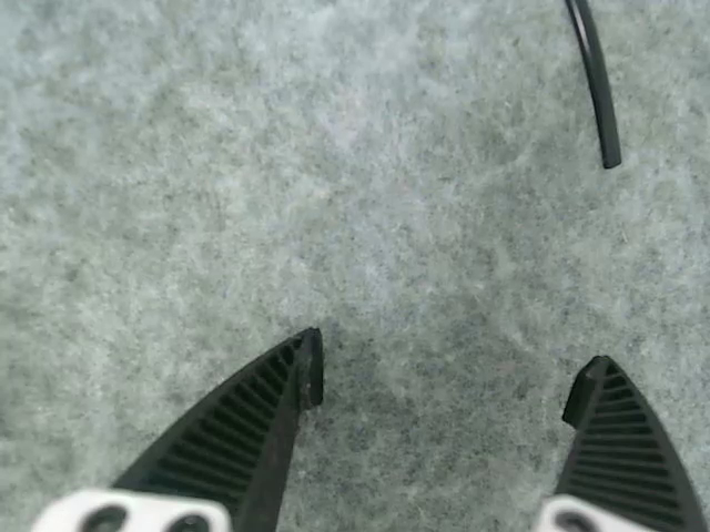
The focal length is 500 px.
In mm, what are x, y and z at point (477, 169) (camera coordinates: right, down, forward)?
(33, -29, 148)

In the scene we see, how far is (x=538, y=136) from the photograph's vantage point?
0.15 metres

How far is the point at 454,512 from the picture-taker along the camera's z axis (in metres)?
0.14

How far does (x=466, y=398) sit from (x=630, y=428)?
2.15 inches

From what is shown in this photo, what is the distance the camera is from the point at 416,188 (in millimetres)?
143

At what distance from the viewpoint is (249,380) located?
0.347 ft

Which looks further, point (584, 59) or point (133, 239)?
point (584, 59)

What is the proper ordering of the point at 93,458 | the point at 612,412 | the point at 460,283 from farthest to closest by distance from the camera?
1. the point at 460,283
2. the point at 93,458
3. the point at 612,412

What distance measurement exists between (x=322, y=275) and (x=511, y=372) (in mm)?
64

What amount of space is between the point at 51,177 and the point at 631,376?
0.570 feet

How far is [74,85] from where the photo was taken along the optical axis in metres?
0.12

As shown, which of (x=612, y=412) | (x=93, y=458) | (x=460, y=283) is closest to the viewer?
(x=612, y=412)

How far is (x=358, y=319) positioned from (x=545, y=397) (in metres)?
0.06

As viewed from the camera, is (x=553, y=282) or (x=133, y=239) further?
(x=553, y=282)

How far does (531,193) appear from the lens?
152 millimetres

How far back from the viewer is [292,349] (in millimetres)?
116

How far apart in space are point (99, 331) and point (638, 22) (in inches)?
7.33

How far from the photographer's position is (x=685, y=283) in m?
0.17

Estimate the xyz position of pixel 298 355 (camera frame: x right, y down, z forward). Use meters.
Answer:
(-0.015, 0.020, 0.115)

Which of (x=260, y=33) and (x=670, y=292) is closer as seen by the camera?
(x=260, y=33)

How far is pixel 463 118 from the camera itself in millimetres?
147

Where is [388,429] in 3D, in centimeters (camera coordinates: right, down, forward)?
(0.6, 4.5, 13.9)

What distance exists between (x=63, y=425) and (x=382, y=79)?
0.397 feet
